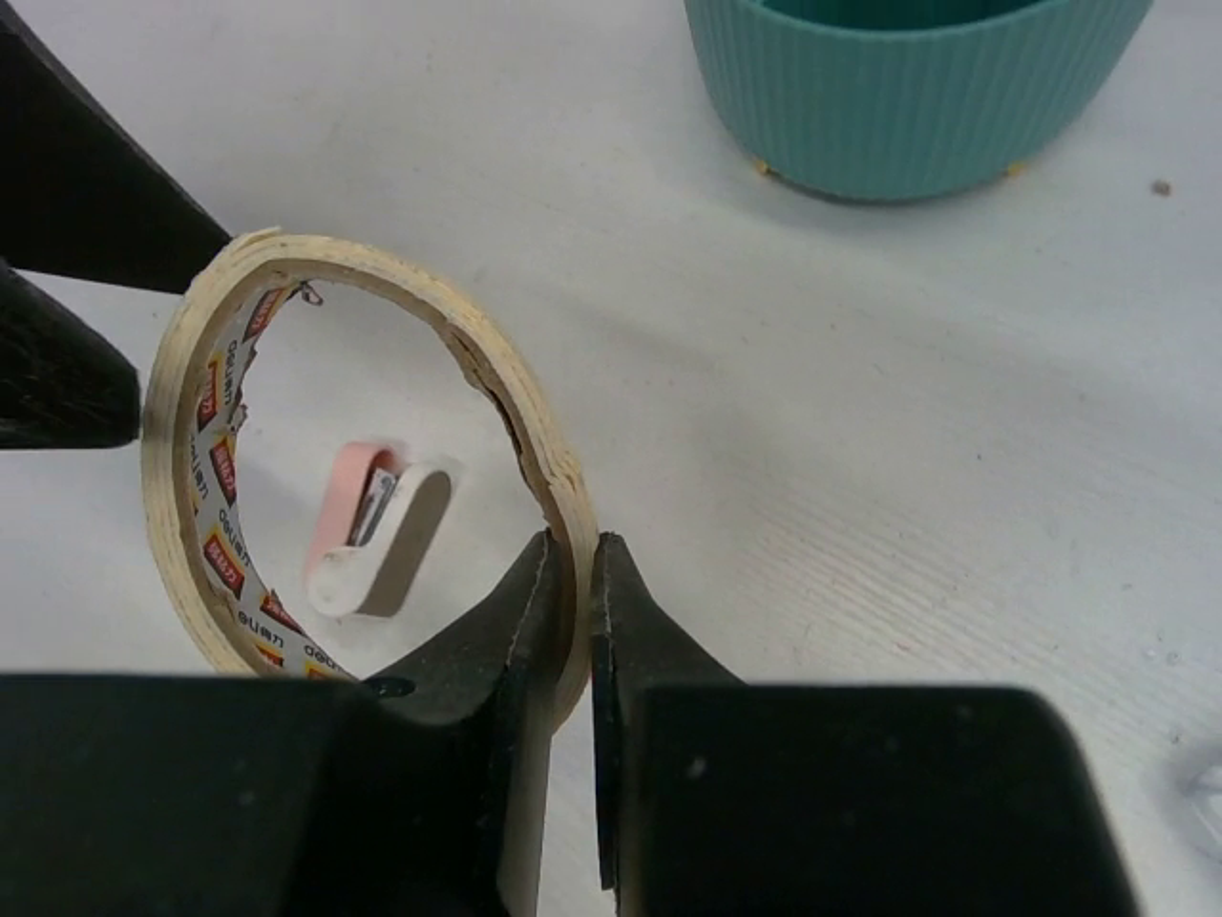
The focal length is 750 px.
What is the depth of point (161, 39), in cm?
41.2
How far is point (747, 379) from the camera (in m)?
0.275
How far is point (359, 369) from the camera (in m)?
0.320
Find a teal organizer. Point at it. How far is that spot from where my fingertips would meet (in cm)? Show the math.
Where the fingertips would meet: pixel (579, 553), depth ≈ 14.9 cm
Teal organizer: pixel (863, 100), depth ≈ 21.1 cm
Forward = object depth - fingertip depth = 21.1 - 14.9 = 6.2 cm
Right of the fingertips ≈ 7.8 cm
Down from the fingertips ≈ -12.2 cm
Total distance = √(forward² + right² + down²) = √(6.2² + 7.8² + (-12.2)²) = 15.8 cm
